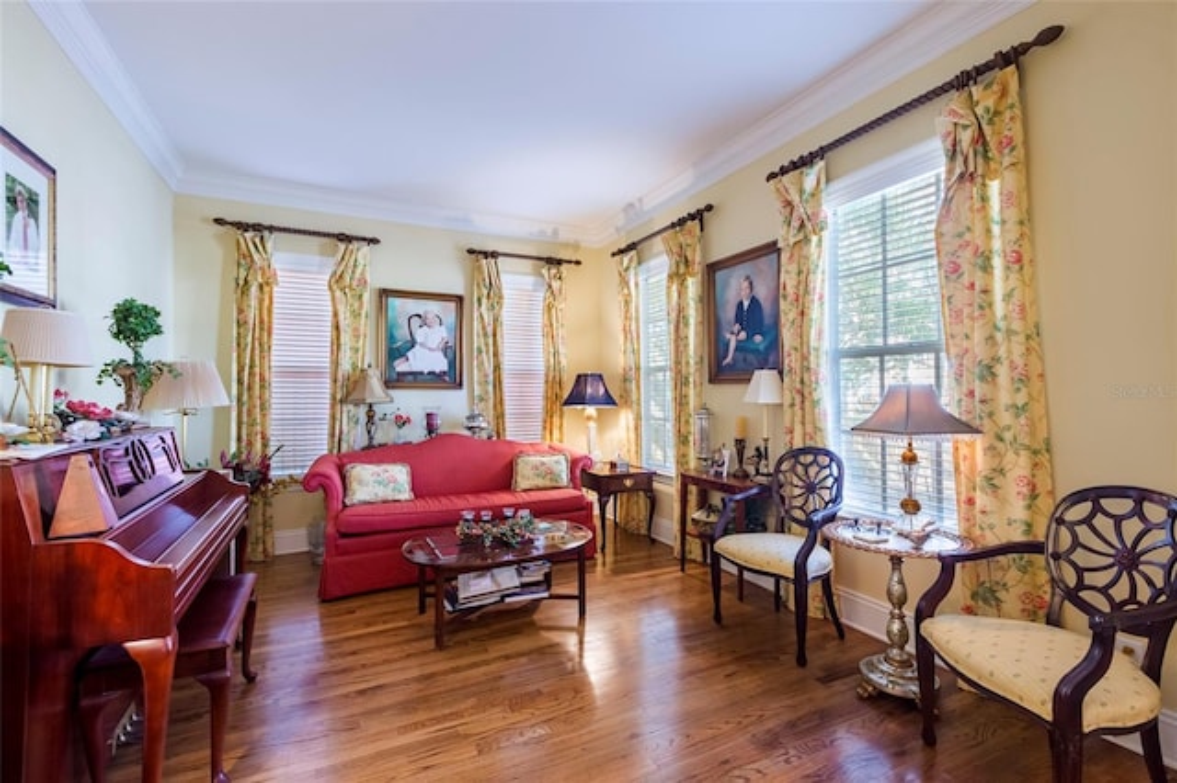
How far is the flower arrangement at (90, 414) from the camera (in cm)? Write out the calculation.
Edges: (54, 397), (128, 425)
Actual size ≈ 29.6 cm
Size in the image = √((128 - 54)² + (425 - 397)²) = 79 px
Focal length ≈ 530 px
Depth = focal length × actual size / size in the image = 530 × 29.6 / 79 = 198.6 cm
